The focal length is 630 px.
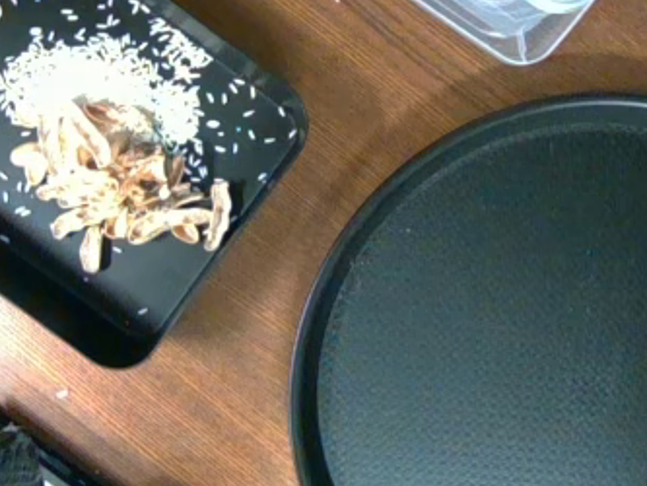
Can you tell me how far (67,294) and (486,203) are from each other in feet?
0.862

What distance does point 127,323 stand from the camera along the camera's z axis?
1.299 feet

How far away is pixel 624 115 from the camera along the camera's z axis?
0.357 meters

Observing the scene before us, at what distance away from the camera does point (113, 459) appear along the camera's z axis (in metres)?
0.405

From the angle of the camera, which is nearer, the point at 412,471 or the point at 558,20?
the point at 558,20

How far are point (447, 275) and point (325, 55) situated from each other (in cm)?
15.1

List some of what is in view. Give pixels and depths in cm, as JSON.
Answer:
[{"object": "large round black tray", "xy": [603, 333], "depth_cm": 37.8}]

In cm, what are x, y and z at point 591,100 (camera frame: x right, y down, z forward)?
(15.4, -8.2, 35.3)

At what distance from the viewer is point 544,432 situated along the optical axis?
384 mm

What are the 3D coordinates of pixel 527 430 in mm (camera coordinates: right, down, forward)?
(126, 116, 385)

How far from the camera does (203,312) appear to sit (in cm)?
39.5

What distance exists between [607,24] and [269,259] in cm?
24.8

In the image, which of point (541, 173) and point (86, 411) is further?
point (86, 411)

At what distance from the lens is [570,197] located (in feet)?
1.225

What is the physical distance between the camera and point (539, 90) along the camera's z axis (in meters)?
0.372

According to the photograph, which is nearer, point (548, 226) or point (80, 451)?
point (548, 226)

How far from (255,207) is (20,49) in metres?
0.170

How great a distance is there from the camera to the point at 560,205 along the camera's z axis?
1.227 ft
